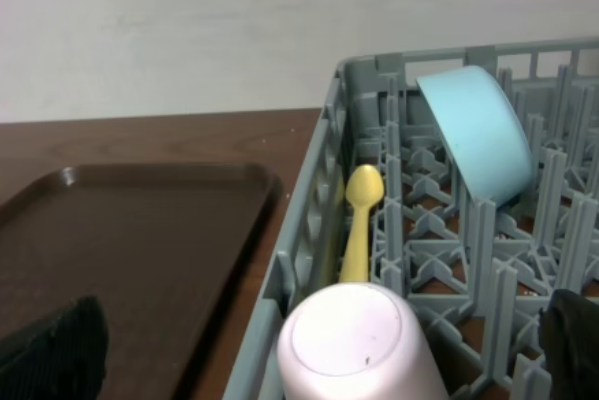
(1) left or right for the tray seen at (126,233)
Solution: Confirmed: left.
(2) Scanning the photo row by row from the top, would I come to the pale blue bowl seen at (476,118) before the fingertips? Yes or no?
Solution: Yes.
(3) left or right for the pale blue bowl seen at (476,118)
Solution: Confirmed: right.
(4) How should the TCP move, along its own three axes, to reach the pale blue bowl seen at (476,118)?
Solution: Move 0.106 m to the right, 0.021 m down and 0.212 m forward.
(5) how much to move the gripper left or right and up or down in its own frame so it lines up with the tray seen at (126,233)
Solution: The in-plane displacement from the gripper axis to the tray seen at (126,233) amounts to 0.184 m to the left and 0.161 m down.
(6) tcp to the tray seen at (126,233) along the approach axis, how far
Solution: 0.288 m in the pointing direction.
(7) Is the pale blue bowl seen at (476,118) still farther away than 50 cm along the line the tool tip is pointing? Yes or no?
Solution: no
